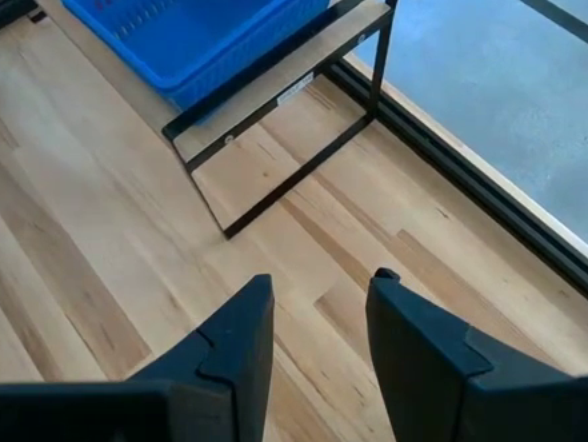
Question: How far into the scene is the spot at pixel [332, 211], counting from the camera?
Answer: 43.1 centimeters.

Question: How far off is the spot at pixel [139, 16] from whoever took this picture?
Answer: 31.1 centimeters.

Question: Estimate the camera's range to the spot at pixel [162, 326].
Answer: 39.3 centimeters.

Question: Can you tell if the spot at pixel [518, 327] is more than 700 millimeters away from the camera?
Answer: No.

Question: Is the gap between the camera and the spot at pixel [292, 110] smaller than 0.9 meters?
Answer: Yes.

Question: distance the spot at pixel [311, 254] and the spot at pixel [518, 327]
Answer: 19.3 centimeters.

